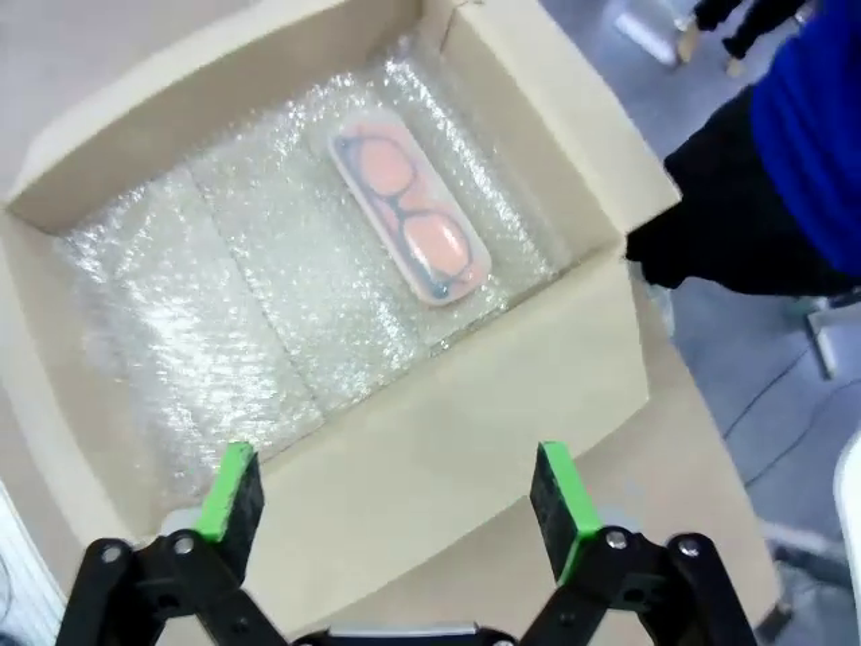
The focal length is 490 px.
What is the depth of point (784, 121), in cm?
42.0
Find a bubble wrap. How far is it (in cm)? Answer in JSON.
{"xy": [252, 306], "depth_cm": 34.8}
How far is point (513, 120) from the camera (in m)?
0.328
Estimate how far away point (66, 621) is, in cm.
6.2
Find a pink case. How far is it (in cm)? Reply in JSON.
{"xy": [428, 236], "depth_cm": 34.7}
